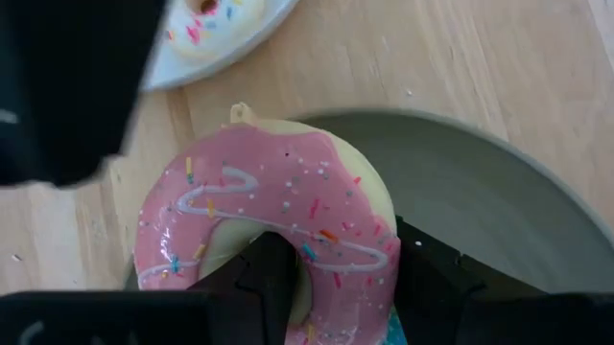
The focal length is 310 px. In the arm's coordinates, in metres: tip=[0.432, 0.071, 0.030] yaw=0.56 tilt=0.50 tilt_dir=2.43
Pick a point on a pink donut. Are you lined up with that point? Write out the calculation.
Pink donut: pixel (307, 196)
Going straight down, the gripper lands at: (338, 227)
Gap right in the picture ≈ -0.005 m
Gap up in the picture ≈ 0.009 m
Picture right, in the arm's axes = (cos(yaw), sin(yaw)) = (cos(0.56), sin(0.56)) = (0.847, 0.531)
Picture up, in the arm's axes = (-sin(yaw), cos(yaw)) = (-0.531, 0.847)
Move = gap right × picture right + gap up × picture up = -0.005 × (0.847, 0.531) + 0.009 × (-0.531, 0.847) = (-0.009, 0.005) m
Goal = tip + move = (0.432, 0.071) + (-0.009, 0.005) = (0.423, 0.076) m
Length of the move = √((-0.009)² + 0.005²) = 0.010 m
Lined up (within 0.02 m)? 0.010 < 0.02, so yes
